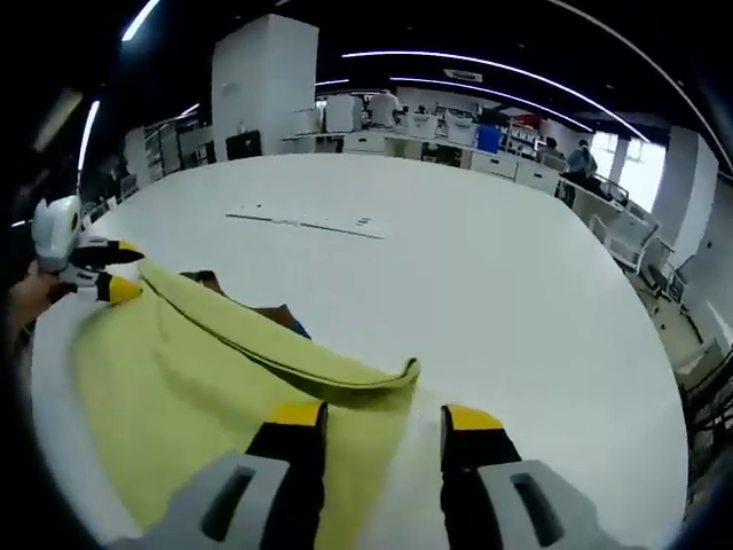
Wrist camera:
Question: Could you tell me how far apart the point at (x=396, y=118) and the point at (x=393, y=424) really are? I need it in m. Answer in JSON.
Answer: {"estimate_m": 4.709}

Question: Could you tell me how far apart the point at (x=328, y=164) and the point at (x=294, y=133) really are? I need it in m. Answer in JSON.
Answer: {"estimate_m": 1.979}

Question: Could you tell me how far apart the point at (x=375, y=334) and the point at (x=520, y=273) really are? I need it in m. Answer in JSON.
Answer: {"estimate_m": 0.192}

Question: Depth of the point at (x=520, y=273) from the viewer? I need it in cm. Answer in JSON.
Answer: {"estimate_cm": 24.9}

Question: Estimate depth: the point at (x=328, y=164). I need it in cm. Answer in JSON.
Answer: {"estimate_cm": 65.0}

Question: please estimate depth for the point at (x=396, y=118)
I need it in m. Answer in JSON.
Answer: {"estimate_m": 3.539}

